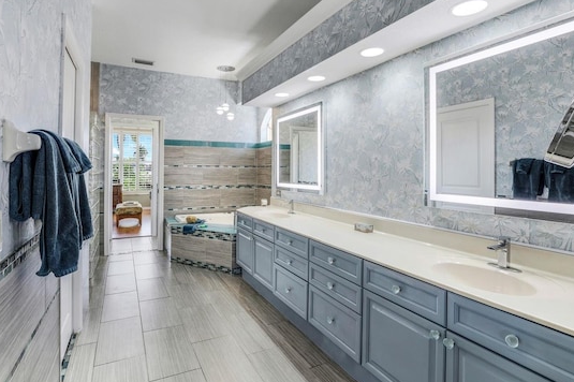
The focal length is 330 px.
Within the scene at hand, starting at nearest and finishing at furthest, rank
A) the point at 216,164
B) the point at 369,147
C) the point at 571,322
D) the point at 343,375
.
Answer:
the point at 571,322, the point at 343,375, the point at 369,147, the point at 216,164

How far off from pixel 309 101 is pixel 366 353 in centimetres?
255

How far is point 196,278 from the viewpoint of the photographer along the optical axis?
13.2ft

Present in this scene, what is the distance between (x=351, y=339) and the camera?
2088 mm

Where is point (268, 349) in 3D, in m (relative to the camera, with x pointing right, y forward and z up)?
(-0.14, 2.53, -1.18)

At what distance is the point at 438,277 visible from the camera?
159cm

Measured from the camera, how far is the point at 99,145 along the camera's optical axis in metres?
4.73

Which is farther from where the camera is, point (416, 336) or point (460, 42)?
point (460, 42)

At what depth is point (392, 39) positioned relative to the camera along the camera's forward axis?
212 centimetres

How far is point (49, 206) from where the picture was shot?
1154 millimetres

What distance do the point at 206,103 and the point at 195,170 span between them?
1138 mm

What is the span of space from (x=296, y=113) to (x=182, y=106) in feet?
7.86

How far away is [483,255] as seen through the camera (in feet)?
6.24

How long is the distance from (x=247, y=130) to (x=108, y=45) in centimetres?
243

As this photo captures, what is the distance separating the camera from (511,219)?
1.82 meters

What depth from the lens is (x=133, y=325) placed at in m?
2.86

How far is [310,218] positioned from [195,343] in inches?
61.5

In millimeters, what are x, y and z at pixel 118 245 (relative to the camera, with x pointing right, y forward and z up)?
(-2860, 5617, -911)

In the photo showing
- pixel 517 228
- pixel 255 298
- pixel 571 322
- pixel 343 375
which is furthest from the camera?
pixel 255 298

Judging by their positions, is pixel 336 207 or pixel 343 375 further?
pixel 336 207

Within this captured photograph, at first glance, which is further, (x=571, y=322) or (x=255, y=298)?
(x=255, y=298)

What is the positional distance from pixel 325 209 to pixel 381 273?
150cm

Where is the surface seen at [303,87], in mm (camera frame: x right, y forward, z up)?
(165, 3409, 1074)
